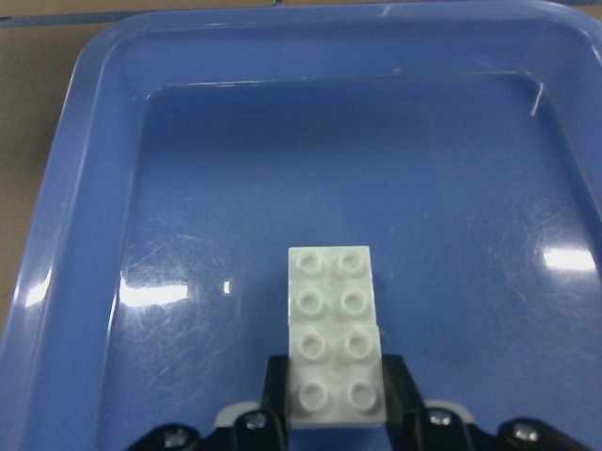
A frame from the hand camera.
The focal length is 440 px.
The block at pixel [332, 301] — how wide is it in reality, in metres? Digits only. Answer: 0.032
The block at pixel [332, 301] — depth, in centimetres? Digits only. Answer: 16.2
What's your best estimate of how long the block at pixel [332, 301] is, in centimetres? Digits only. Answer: 6.4
